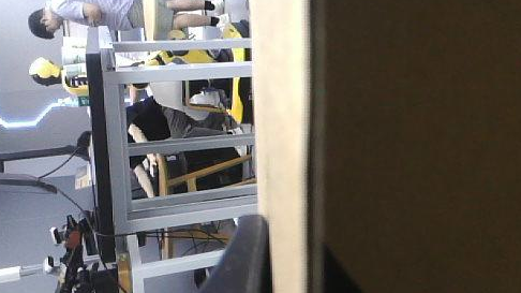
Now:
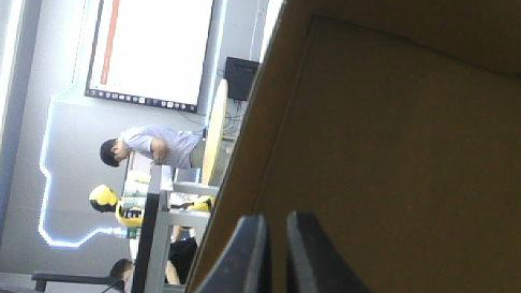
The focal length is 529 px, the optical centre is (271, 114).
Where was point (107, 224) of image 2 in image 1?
[58, 97]
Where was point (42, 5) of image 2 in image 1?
out of view
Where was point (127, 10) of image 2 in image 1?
out of view
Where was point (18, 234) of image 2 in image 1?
out of view
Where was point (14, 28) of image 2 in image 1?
out of view
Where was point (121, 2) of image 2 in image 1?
out of view
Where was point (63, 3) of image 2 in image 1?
out of view
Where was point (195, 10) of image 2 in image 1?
out of view
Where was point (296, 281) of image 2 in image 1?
on the gripper
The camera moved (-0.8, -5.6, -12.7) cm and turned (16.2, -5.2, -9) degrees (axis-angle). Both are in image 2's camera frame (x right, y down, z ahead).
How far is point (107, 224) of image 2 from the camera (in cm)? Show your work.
Same point in image 1: (58, 97)
Lens distortion: small
With the camera's turn undone = (58, 97) rotated by (-16.2, 5.2, 9) degrees = (101, 217)
Parallax in y = 217 - 224 = -7 px, too small to triangulate
Estimated depth ≈ 517.2 cm
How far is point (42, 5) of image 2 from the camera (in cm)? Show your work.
Same point in image 1: out of view, so can't triangulate
Estimated depth ≈ 481.6 cm
